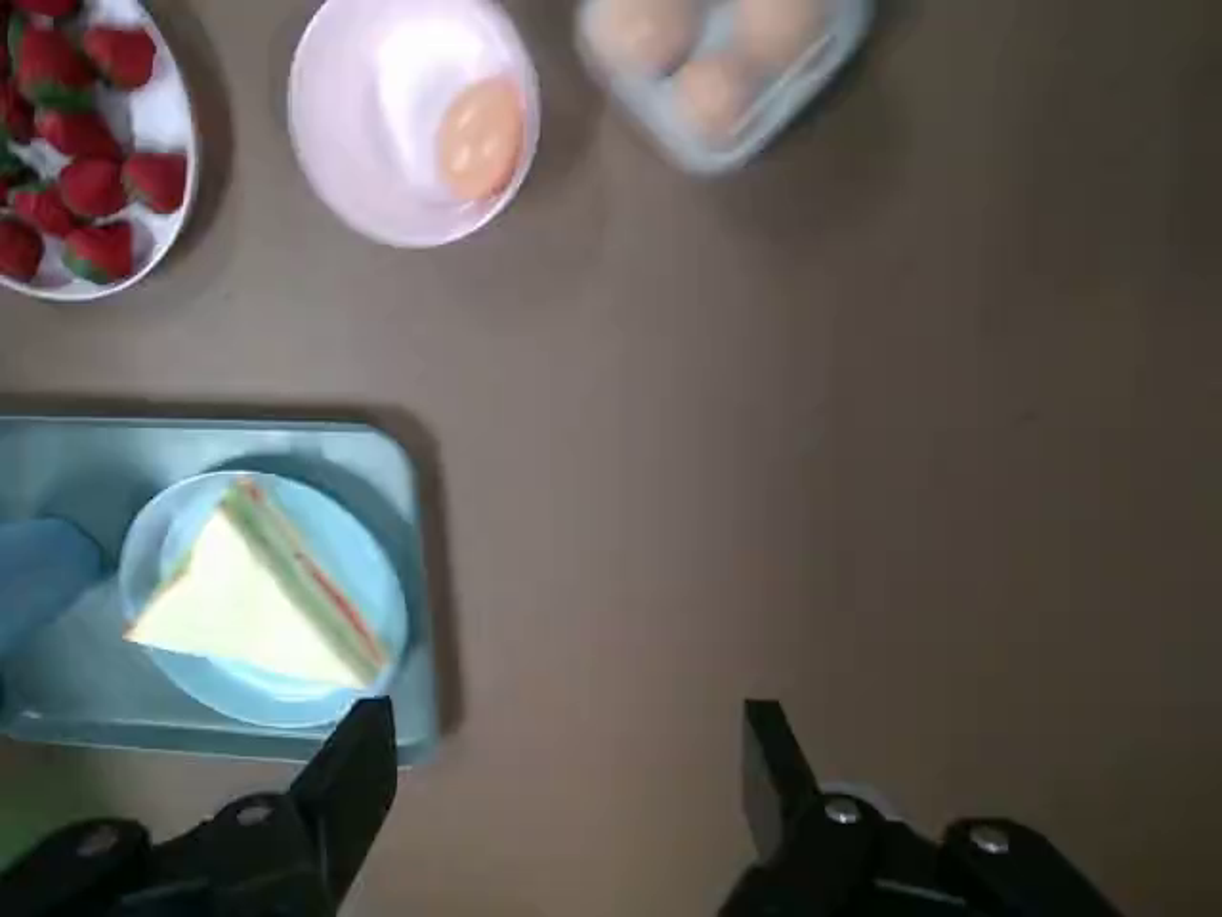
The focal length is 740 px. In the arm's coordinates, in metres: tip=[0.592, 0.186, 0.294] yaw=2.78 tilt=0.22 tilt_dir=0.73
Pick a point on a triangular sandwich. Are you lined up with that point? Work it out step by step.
Triangular sandwich: at (258, 600)
Where the gripper would land: (651, 403)
Gap right in the image ≈ -0.224 m
Gap up in the image ≈ -0.108 m
Image right, in the arm's axes = (cos(yaw), sin(yaw)) = (cos(2.78), sin(2.78)) = (-0.935, 0.354)
Image up, in the arm's axes = (-sin(yaw), cos(yaw)) = (-0.354, -0.935)
Move = gap right × image right + gap up × image up = -0.224 × (-0.935, 0.354) + (-0.108) × (-0.354, -0.935) = (0.248, 0.022) m
Goal = tip + move = (0.592, 0.186) + (0.248, 0.022) = (0.840, 0.208) m
Distance to move = √(0.248² + 0.022²) = 0.249 m
Lined up (within 0.02 m)? 0.249 ≥ 0.02, so no
